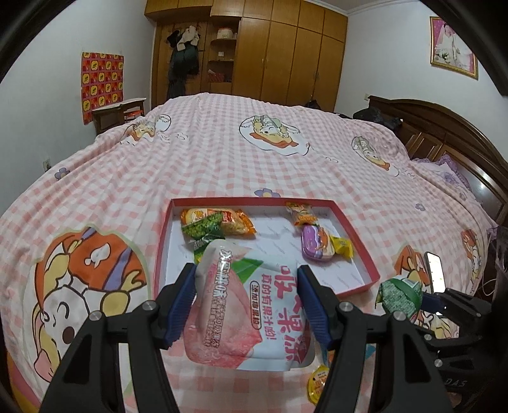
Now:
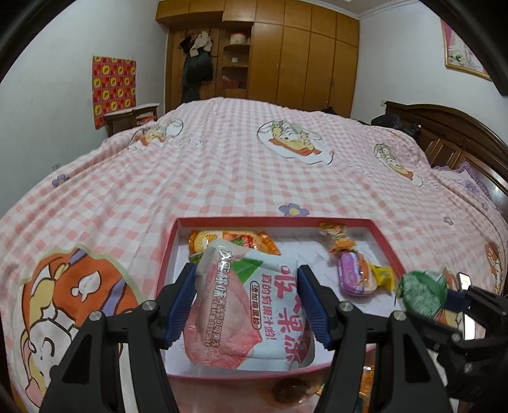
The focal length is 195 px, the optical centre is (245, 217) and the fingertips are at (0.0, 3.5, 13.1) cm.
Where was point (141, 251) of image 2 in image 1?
[142, 226]
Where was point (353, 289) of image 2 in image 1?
[312, 253]
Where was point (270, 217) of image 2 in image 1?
[245, 197]
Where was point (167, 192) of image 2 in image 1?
[161, 180]
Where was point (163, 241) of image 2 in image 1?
[160, 217]
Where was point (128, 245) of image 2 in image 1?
[131, 222]
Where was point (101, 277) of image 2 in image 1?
[111, 247]
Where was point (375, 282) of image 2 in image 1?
[333, 249]
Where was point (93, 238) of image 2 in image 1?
[101, 219]
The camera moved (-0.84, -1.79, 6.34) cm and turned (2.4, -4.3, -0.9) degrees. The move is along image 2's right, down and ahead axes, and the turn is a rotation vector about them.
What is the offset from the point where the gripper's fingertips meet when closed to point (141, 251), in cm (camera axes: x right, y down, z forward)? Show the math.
Match in image 1: (142, 226)
Lens distortion: significant, but it mostly cancels in the depth
Corrected for the turn = (142, 226) rotated by (-2.4, 4.3, 0.9) degrees = (160, 232)
Disparity in x = 160 − 141 = 19 px
Pixels from centre = 160 − 245 = -85 px
Depth = (focal length × move right − pixels from centre × move ahead) / disparity = (195 × (-0.84) − (-85) × 6.34) / 19 = (-163.8 − (-538.9)) / 19 = 375.1 / 19 = 19.7 cm
Right of the camera ≈ -11.9 cm
Down from the camera ≈ 3.9 cm
Offset = (right, down, depth) − fingertips = (-11.9, 3.9, 19.7) − (0.0, 3.5, 13.1) = (-11.9, 0.4, 6.6) cm
Between the fingers? no
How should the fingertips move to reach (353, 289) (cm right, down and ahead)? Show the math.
Match in image 1: (312, 253)
Lens distortion: too large to triangulate
Depth ≈ 18.1 cm
Right of the camera ≈ 11.9 cm
Down from the camera ≈ 8.0 cm
Offset = (right, down, depth) − fingertips = (11.9, 8.0, 18.1) − (0.0, 3.5, 13.1) = (11.9, 4.5, 5.0) cm
Between the fingers? no
